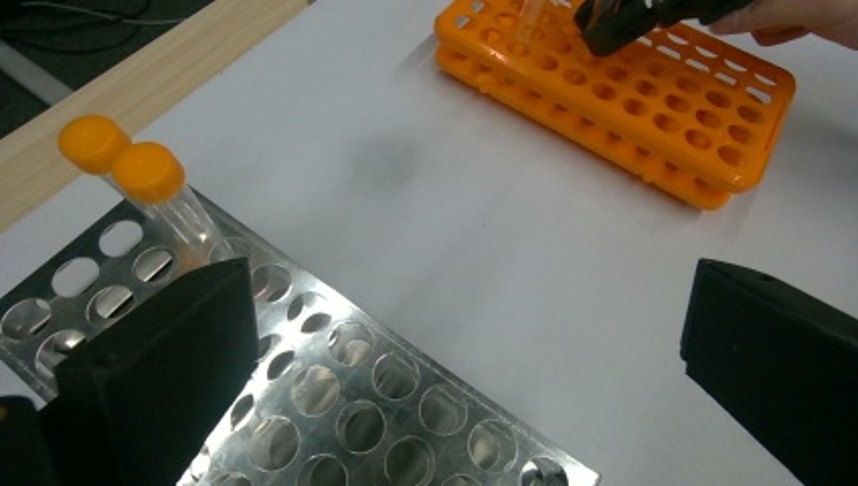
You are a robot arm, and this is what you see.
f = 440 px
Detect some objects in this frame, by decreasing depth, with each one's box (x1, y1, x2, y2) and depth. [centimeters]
orange plastic tube rack: [435, 0, 795, 209]; 29.0 cm
metal test tube rack: [0, 200, 599, 486]; 17.4 cm
orange-capped test tube: [59, 113, 132, 198]; 16.0 cm
orange-capped test tube: [111, 142, 223, 261]; 15.5 cm

